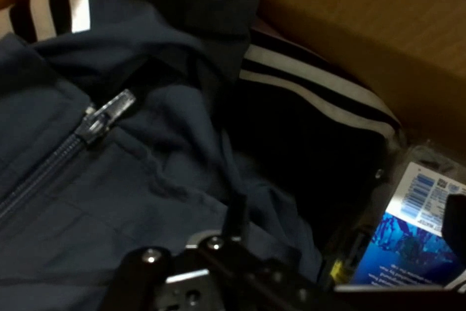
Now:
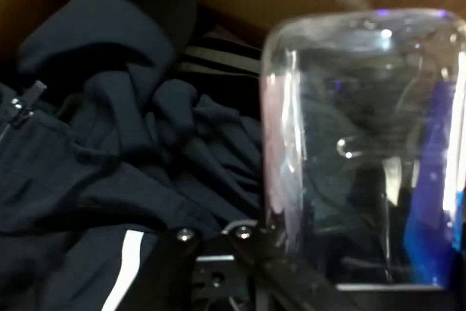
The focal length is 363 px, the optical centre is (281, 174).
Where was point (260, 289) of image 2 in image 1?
on the gripper
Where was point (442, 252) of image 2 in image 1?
moved
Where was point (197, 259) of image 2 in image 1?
on the gripper
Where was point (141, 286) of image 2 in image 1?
on the gripper
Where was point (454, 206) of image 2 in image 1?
moved
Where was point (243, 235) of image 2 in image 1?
on the gripper
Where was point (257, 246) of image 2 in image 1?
on the gripper
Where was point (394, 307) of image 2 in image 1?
on the gripper
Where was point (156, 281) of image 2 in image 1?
on the gripper
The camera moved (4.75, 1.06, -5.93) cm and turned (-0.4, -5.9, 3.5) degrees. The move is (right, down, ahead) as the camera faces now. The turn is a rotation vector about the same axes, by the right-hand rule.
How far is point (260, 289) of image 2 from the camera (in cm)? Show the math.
Same point in image 1: it moves with the camera, so can't triangulate
Depth ≈ 8.9 cm
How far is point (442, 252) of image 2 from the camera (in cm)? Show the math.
Same point in image 1: it moved, so can't triangulate
Depth ≈ 13.4 cm
